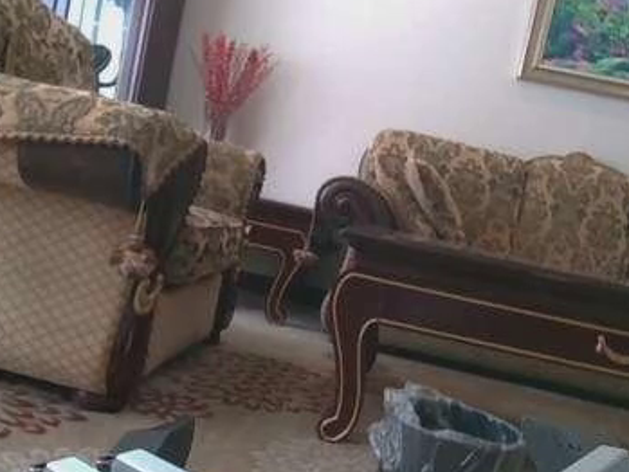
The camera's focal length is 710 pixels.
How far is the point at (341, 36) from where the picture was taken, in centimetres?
373.1 centimetres
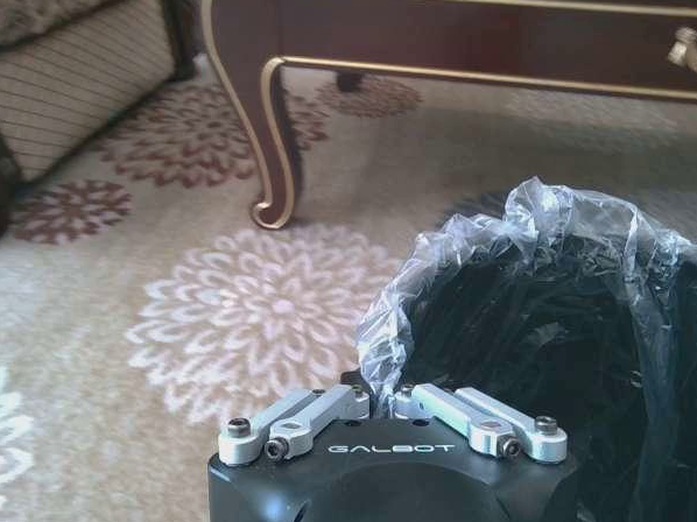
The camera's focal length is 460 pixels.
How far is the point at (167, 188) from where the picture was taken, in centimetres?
97.3 centimetres
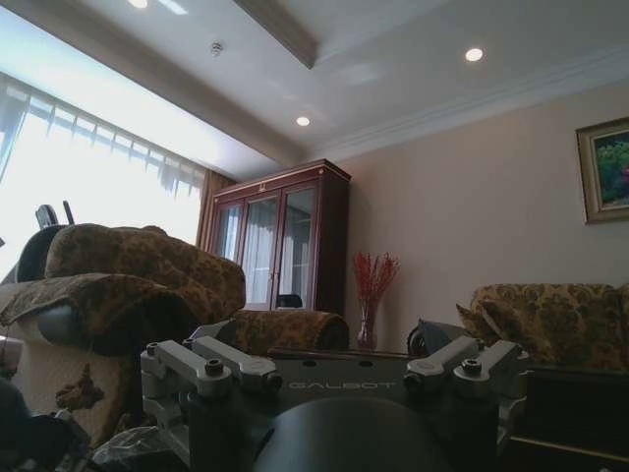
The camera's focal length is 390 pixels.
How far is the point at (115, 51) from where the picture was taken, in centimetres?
272.5 centimetres
